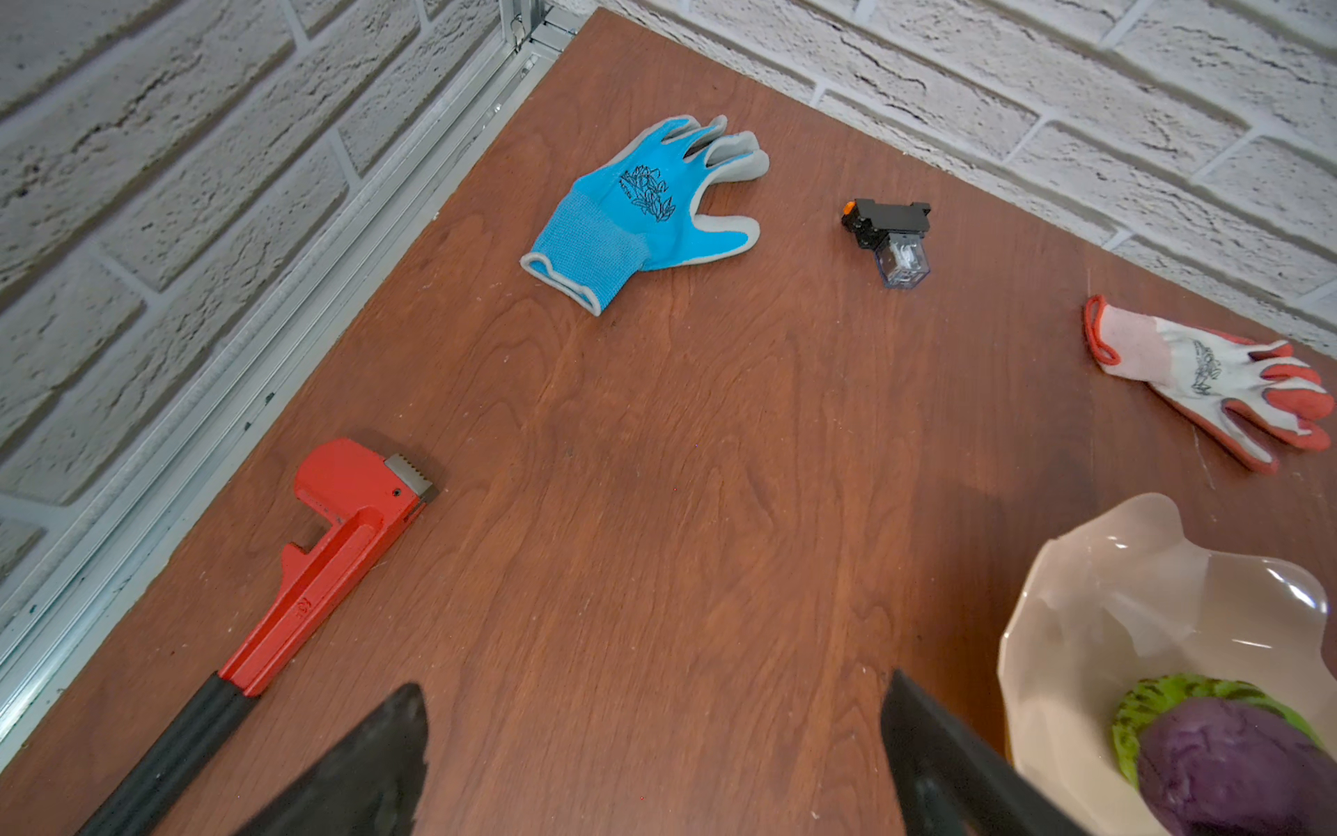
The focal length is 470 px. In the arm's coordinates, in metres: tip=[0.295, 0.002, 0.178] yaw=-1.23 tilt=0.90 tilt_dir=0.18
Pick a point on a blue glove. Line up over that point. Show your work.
Blue glove: pixel (624, 224)
Going straight down, the gripper lands at: (596, 666)
Offset right in the picture: about 0.004 m
Offset up in the picture: about 0.272 m
Picture right, in the arm's axes = (cos(yaw), sin(yaw)) = (cos(-1.23), sin(-1.23)) = (0.334, -0.942)
Picture up, in the arm's axes = (-sin(yaw), cos(yaw)) = (0.942, 0.334)
Move = offset right * picture right + offset up * picture up = 0.004 * (0.334, -0.942) + 0.272 * (0.942, 0.334) = (0.258, 0.087) m
Target = tip + move = (0.295, 0.002) + (0.258, 0.087) = (0.553, 0.089) m
Distance to move = sqrt(0.258^2 + 0.087^2) = 0.272 m
Lined up before moving (within 0.02 m)? 0.272 >= 0.02, so no
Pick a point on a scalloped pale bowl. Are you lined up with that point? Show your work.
Scalloped pale bowl: pixel (1135, 605)
Going straight down, the gripper lands at: (596, 666)
Offset right in the picture: about 0.340 m
Offset up in the picture: about 0.030 m
Picture right, in the arm's axes = (cos(yaw), sin(yaw)) = (cos(-1.23), sin(-1.23)) = (0.334, -0.942)
Picture up, in the arm's axes = (-sin(yaw), cos(yaw)) = (0.942, 0.334)
Move = offset right * picture right + offset up * picture up = 0.340 * (0.334, -0.942) + 0.030 * (0.942, 0.334) = (0.142, -0.310) m
Target = tip + move = (0.295, 0.002) + (0.142, -0.310) = (0.437, -0.308) m
Distance to move = sqrt(0.142^2 + (-0.310)^2) = 0.341 m
Lined up (within 0.02 m)? 0.341 >= 0.02, so no
